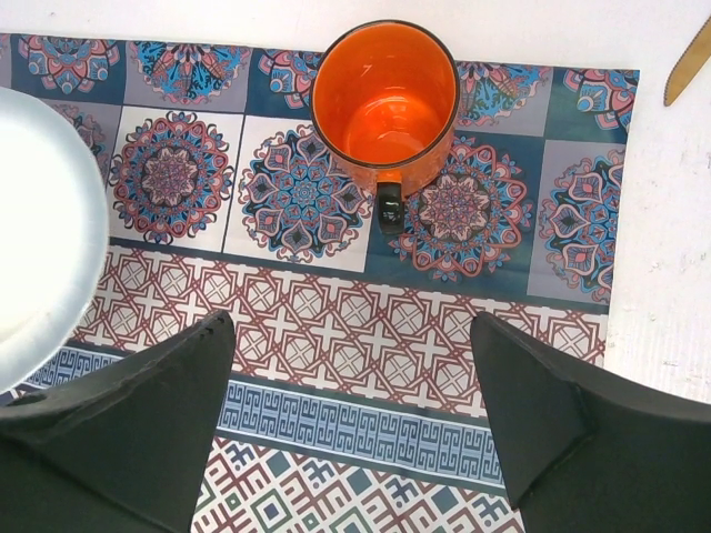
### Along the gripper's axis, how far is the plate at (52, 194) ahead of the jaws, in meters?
about 0.126 meters

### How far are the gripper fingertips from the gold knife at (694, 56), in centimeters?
about 32.9 centimeters

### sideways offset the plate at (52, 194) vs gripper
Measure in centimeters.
left by 19.1 centimeters

